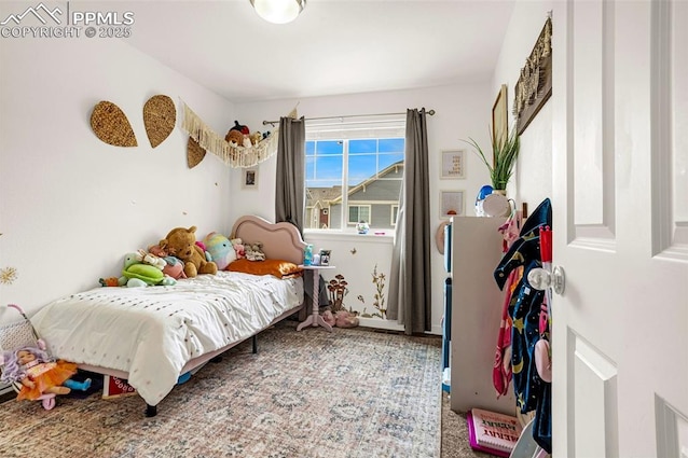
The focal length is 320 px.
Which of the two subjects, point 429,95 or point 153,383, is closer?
point 153,383

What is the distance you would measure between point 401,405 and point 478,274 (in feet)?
3.06

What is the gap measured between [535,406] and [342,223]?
2844 mm

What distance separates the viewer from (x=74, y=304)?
6.83ft

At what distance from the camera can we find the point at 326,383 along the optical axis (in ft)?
7.42

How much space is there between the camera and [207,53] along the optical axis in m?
2.82

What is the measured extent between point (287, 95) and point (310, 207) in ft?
4.30

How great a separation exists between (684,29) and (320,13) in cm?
226

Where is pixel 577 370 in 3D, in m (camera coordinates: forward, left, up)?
(0.68, -0.49, -0.29)

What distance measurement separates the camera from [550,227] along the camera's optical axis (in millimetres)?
1230

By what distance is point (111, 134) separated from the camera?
2600mm

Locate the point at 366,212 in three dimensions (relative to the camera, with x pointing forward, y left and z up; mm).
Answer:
(3756, -255, 188)

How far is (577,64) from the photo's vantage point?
692 mm

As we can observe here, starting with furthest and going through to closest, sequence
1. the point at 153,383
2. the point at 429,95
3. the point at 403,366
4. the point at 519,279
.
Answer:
1. the point at 429,95
2. the point at 403,366
3. the point at 153,383
4. the point at 519,279

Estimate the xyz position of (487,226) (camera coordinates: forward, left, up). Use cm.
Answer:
(188, -83, 1)

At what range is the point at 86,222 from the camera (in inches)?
97.0

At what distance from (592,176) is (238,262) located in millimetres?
3283

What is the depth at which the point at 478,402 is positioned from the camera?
190cm

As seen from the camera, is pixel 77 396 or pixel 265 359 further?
pixel 265 359

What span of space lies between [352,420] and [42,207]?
2438 millimetres

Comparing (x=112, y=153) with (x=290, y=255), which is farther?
(x=290, y=255)

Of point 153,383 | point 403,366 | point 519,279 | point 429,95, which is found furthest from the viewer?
point 429,95

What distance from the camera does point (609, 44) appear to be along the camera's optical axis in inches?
22.3
